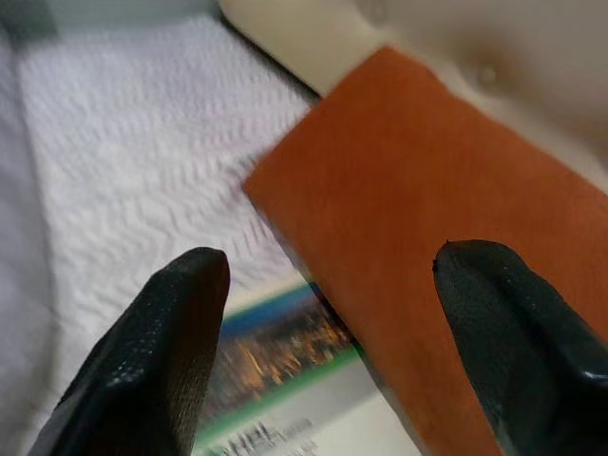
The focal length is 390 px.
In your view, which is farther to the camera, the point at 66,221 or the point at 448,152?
the point at 66,221

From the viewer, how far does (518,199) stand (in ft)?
0.889

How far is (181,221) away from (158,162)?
10.8 centimetres

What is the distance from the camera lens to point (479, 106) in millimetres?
369

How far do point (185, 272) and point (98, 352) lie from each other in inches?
0.89

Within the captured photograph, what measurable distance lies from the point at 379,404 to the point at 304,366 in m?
0.067

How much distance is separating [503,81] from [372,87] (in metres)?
0.118

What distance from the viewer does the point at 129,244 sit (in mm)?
391

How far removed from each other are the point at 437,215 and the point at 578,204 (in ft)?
0.301

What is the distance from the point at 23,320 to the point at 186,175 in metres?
0.230

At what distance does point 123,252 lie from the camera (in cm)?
38.3

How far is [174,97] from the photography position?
1.908 ft

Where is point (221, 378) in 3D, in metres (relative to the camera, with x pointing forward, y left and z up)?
(0.307, 0.069, -0.120)

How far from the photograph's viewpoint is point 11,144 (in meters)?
0.449

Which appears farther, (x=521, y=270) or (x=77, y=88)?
(x=77, y=88)

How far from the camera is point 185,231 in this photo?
1.345 ft

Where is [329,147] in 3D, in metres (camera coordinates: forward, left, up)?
(0.369, -0.020, 0.077)

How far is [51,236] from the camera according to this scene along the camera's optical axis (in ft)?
1.264

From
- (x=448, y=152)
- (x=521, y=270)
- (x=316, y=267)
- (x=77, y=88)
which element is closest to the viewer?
(x=521, y=270)

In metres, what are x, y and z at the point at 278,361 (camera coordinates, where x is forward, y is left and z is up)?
(0.322, 0.025, -0.112)

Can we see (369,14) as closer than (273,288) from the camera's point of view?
No

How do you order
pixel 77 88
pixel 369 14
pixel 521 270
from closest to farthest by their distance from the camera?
pixel 521 270 → pixel 369 14 → pixel 77 88

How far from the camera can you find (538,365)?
61mm
